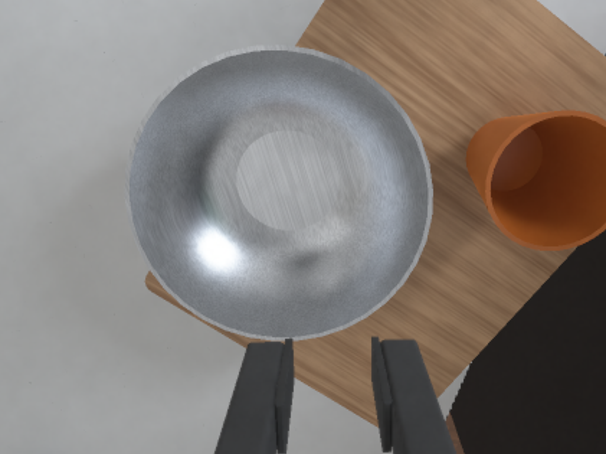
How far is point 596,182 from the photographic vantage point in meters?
0.272

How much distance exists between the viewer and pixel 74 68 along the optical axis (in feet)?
1.083

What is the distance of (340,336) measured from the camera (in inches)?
15.53

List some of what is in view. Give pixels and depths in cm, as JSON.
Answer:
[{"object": "bowl", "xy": [278, 192], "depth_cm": 34.8}, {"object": "cup", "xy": [552, 176], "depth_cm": 31.3}]

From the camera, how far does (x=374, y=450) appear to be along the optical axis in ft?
1.429

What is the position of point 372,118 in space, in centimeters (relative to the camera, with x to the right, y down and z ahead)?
(4.8, -7.5, 29.8)

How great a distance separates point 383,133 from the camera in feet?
0.982

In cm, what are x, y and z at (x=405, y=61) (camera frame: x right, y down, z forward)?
(7.5, -12.1, 31.1)

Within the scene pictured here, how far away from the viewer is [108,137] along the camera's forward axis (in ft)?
1.138

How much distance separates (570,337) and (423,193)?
61.4 centimetres

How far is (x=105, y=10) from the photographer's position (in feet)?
1.031

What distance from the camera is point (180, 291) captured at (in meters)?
0.317
